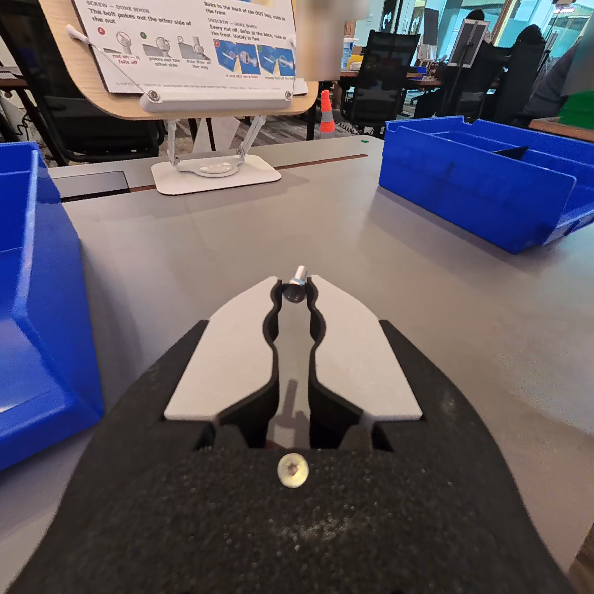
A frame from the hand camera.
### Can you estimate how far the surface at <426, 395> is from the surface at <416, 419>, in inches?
0.3 inches

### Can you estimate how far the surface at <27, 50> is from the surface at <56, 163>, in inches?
59.4 inches

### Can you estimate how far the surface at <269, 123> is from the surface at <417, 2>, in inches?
165.3 inches

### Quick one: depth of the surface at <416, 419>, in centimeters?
About 6.2 centimeters from the camera.

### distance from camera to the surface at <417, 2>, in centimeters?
Somewhere near 494.7 centimeters.

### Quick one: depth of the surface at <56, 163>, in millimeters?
Its depth is about 2248 millimeters.

